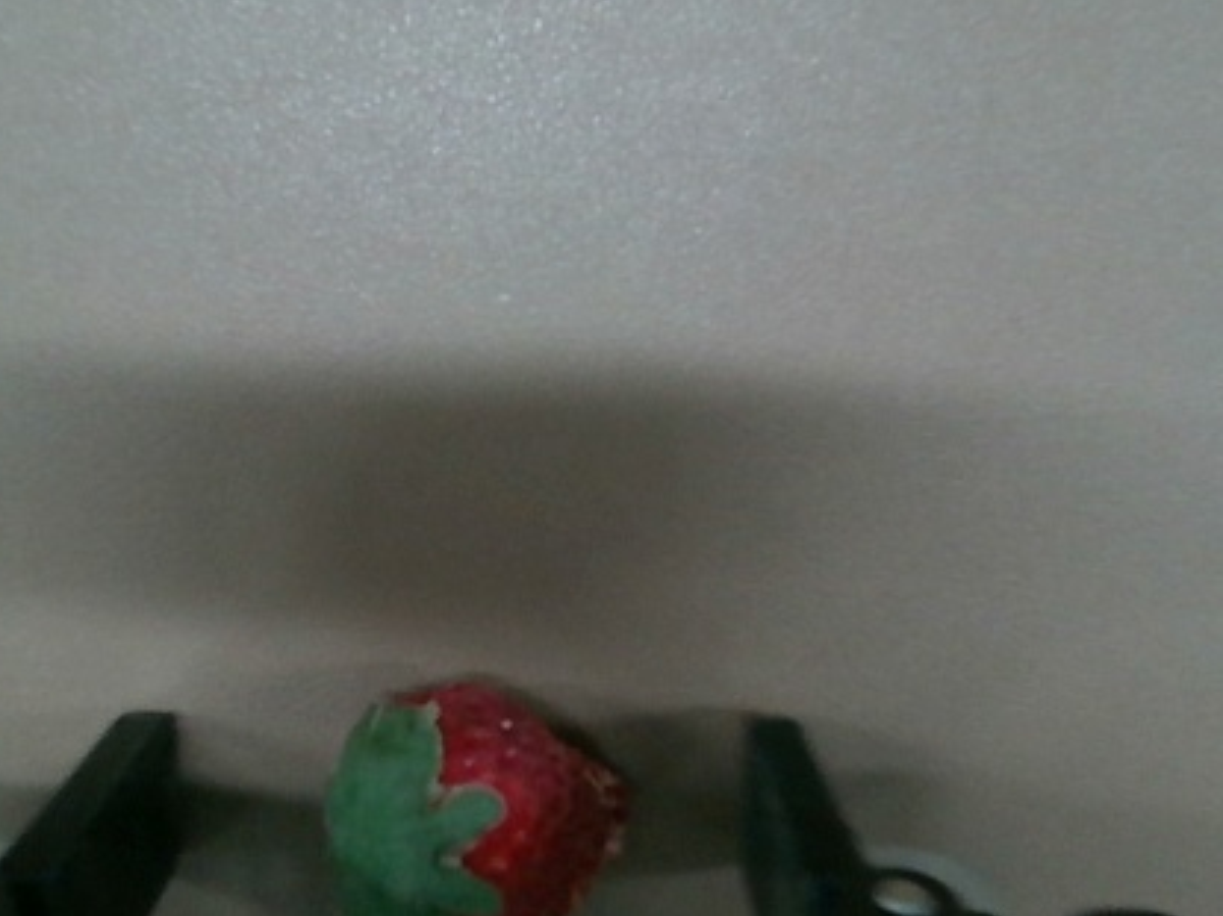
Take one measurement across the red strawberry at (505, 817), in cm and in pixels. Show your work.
Real size ≈ 3.6 cm
Endpoints: (334, 848), (627, 795)
Size in the image = √((627 − 334)² + (848 − 795)²) = 298 px
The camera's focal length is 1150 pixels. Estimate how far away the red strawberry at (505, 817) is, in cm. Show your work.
Distance from the camera = focal length × real size / size in the image = 1150 × 3.6 / 298 = 13.9 cm
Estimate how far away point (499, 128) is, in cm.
14.2
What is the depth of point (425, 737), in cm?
13.3
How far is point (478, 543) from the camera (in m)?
0.14
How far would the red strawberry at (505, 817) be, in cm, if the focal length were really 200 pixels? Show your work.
Distance from the camera = focal length × real size / size in the image = 200 × 3.6 / 298 = 2.4 cm
